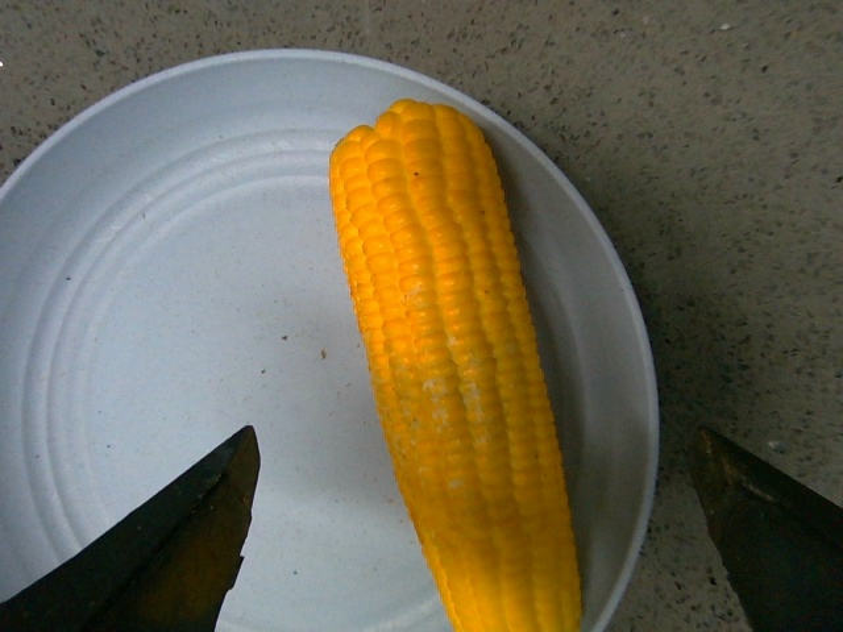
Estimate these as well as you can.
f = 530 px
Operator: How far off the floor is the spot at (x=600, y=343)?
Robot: About 2.4 cm.
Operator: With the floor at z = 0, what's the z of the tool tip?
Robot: About 7.5 cm.
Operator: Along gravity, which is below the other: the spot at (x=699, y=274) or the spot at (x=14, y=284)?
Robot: The spot at (x=699, y=274).
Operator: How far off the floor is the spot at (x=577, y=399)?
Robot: About 1.6 cm.
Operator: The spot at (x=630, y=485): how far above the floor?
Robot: About 2.8 cm.
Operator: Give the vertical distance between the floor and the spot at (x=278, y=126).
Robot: About 1.7 cm.
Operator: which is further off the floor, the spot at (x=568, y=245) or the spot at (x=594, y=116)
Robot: The spot at (x=568, y=245).
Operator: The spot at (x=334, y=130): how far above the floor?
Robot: About 1.7 cm.
